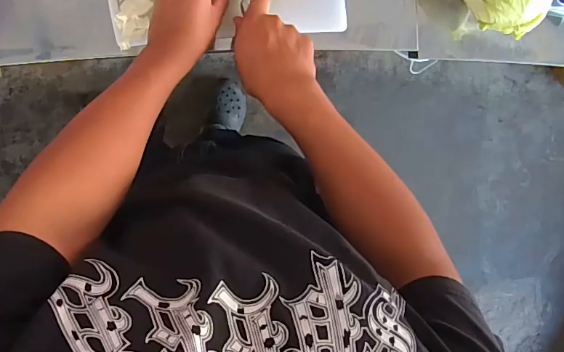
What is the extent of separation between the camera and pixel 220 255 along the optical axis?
301mm

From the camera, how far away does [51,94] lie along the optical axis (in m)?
1.24

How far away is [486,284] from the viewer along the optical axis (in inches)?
65.80

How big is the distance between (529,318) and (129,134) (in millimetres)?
2008

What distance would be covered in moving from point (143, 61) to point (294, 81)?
0.506 feet

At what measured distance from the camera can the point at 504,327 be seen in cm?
176.1

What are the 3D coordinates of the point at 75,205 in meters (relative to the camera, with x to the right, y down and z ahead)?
(-0.154, 0.025, 0.311)

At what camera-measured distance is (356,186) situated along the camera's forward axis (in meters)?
0.42

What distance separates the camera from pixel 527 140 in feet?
5.04

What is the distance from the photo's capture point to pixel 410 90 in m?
1.42

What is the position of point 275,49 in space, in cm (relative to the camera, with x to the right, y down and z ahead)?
(-0.5, -13.3, 46.1)

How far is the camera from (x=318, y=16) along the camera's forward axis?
1.790 feet

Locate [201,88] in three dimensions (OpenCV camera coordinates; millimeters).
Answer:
(-239, -264, 1306)

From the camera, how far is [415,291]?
1.233 ft
